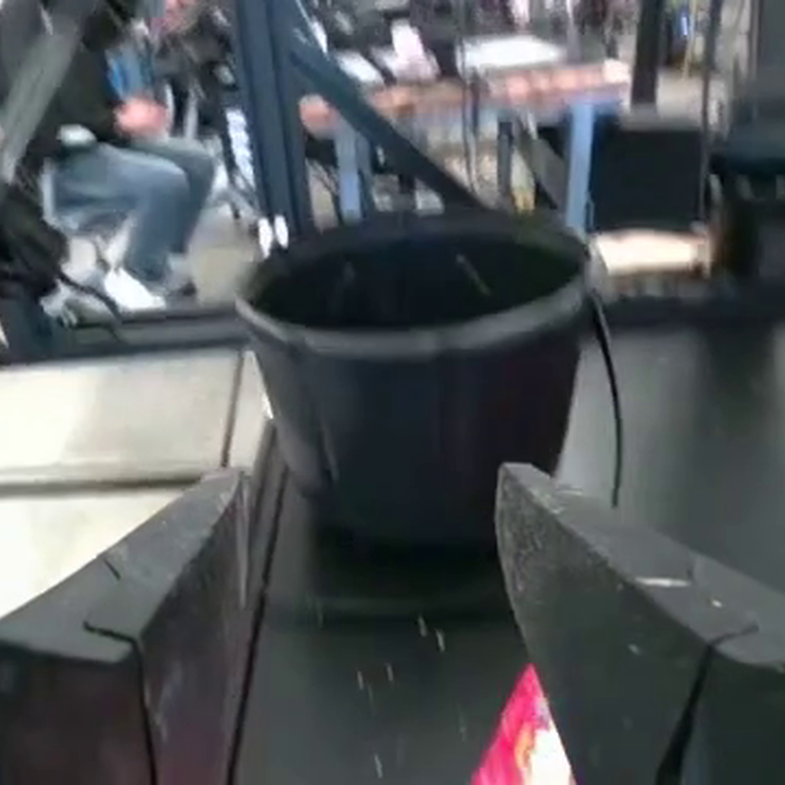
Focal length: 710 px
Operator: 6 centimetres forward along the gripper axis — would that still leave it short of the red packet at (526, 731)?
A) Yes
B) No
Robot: A)
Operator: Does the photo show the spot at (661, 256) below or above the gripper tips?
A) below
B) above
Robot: B)
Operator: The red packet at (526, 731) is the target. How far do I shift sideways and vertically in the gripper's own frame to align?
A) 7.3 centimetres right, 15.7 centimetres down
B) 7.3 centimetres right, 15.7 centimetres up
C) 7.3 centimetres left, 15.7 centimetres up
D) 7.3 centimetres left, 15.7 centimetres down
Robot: A)
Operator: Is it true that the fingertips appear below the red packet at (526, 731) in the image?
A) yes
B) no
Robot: B)
